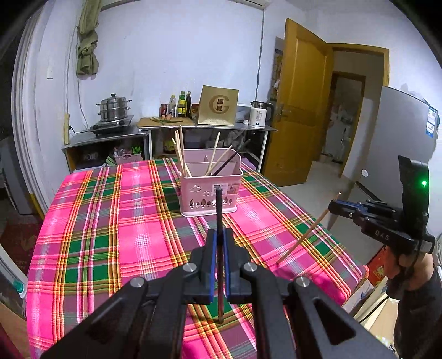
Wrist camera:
> I need to know which of the open yellow door located at column 301, row 110 and the spot at pixel column 327, row 168 is farther from the camera.
spot at pixel column 327, row 168
> Which one's further back, the spot at pixel column 115, row 279 or the spot at pixel column 78, row 213?
spot at pixel column 78, row 213
> Need depth of the spot at pixel column 303, row 123 from the camera. I need it in metres.
1.62
> Distance from camera: which is greater, the spot at pixel column 294, row 105 or the spot at pixel column 193, row 44?
spot at pixel column 294, row 105
> What's the distance between the spot at pixel column 78, row 213 and the spot at pixel column 327, row 168? I need it in metres.
3.65
> How far away does the spot at pixel column 149, row 115 sit from the point where this was shot? I need it in metres.
1.43
